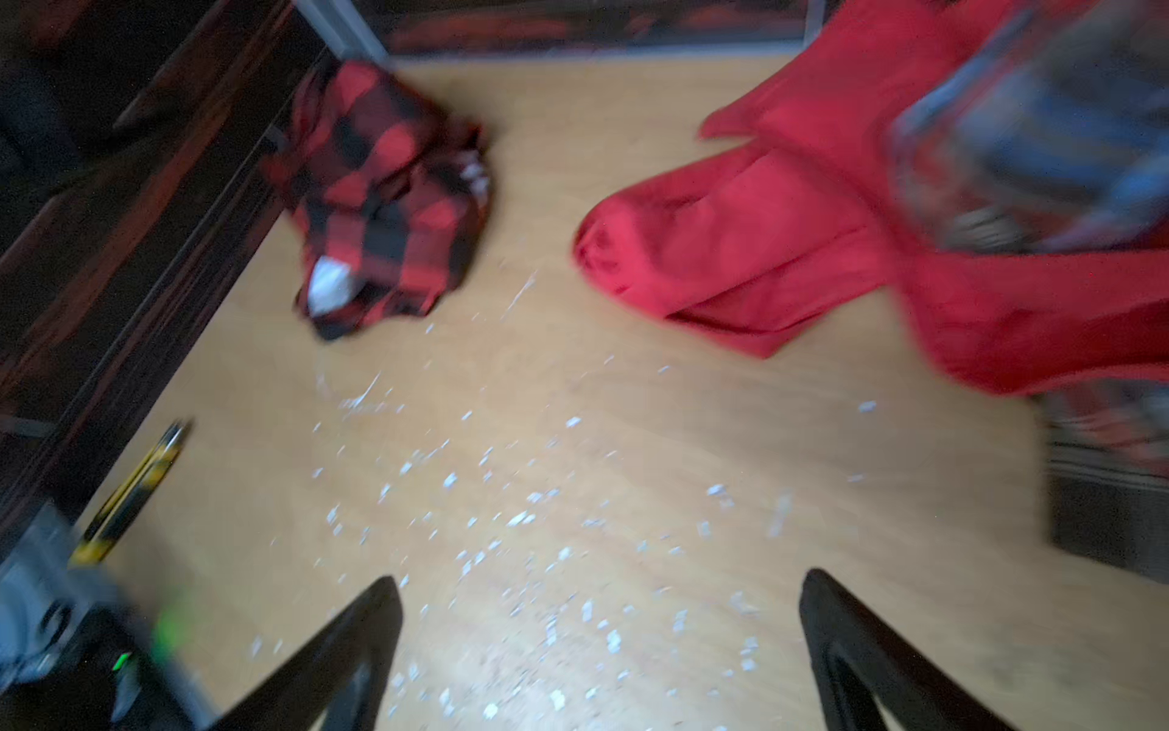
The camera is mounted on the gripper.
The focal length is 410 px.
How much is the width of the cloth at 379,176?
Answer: about 19 centimeters
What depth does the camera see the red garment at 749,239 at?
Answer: about 27 centimeters
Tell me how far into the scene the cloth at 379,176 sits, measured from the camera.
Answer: about 39 centimeters
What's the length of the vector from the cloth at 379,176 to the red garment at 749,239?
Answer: about 34 centimeters
